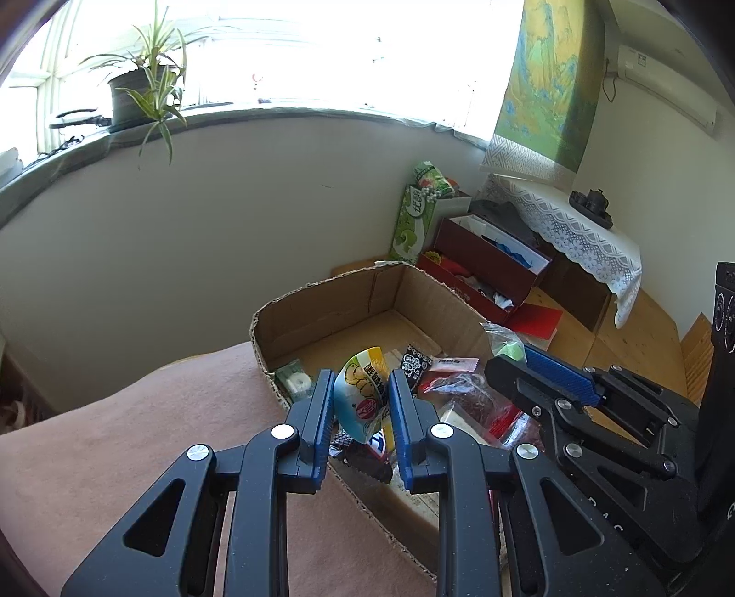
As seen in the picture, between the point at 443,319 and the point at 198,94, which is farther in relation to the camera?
the point at 198,94

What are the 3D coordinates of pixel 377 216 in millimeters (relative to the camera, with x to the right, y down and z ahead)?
(44, -252, 776)

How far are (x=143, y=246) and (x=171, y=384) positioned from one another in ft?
1.280

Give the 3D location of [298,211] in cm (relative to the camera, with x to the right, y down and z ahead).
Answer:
(-14.7, -21.6, 61.7)

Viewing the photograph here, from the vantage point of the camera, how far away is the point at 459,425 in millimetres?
171

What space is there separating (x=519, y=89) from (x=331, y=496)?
1221mm

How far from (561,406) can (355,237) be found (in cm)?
73.3

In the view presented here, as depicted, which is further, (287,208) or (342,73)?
(342,73)

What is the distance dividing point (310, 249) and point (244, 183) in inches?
10.14

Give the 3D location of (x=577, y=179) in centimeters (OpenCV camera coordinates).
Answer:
(158.9, -93.0, 148.6)

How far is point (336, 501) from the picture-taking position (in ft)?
0.524

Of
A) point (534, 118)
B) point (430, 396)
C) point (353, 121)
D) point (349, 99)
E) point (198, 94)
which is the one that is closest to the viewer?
point (430, 396)

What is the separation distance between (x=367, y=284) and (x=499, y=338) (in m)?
0.150

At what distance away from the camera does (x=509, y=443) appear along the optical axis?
0.174m

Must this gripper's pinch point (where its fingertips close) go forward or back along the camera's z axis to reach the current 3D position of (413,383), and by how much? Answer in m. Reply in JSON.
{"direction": "forward", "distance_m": 0.098}

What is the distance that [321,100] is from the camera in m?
1.111

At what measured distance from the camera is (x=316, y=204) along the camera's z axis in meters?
0.634

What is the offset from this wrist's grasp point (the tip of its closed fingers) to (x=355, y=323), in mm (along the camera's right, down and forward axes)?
(-7, -16, 156)

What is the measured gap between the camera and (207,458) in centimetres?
6.2

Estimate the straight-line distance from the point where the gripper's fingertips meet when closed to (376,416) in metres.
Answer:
0.024

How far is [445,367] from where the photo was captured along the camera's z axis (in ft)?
0.777

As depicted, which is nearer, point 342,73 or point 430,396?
point 430,396

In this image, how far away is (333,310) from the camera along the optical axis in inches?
10.19

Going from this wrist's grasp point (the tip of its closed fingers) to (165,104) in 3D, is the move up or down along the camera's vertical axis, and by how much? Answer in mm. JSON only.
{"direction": "up", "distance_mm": 294}

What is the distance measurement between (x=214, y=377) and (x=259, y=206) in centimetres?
44.0

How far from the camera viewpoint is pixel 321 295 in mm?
239

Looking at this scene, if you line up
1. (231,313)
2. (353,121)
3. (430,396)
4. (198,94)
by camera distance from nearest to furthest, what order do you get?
(430,396)
(353,121)
(231,313)
(198,94)
